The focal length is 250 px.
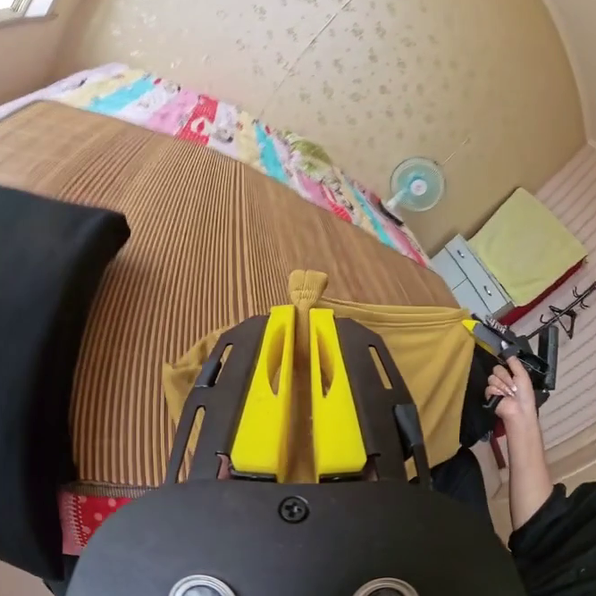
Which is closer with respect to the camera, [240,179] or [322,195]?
[240,179]

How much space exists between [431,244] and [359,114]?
81.94 inches

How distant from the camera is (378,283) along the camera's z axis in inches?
46.02

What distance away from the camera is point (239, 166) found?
105.7 cm

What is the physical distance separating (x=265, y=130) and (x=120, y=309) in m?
1.927

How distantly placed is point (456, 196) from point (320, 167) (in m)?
2.068

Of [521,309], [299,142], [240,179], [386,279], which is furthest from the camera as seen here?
[521,309]

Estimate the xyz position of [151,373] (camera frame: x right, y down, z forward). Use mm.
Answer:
(-243, 120, 364)

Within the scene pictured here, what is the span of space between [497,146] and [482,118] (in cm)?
47.6

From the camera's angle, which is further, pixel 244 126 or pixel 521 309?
pixel 521 309

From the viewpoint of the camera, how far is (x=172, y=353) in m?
0.407

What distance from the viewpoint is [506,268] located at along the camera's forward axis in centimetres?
263.1

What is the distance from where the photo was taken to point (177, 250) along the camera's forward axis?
22.12 inches

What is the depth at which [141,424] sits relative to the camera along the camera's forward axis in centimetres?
30.4

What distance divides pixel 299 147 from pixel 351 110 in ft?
2.304

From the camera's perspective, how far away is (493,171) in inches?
95.11

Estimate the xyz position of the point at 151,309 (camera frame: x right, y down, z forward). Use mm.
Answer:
(-279, 19, 435)

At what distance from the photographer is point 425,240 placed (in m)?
3.176

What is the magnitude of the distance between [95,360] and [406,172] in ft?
8.379

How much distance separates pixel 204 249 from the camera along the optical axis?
2.026ft

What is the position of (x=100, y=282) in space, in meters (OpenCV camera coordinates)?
(-0.383, -0.035, 0.404)

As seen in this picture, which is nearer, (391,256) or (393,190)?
(391,256)

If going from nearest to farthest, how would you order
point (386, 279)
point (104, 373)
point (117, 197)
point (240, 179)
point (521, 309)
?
1. point (104, 373)
2. point (117, 197)
3. point (240, 179)
4. point (386, 279)
5. point (521, 309)
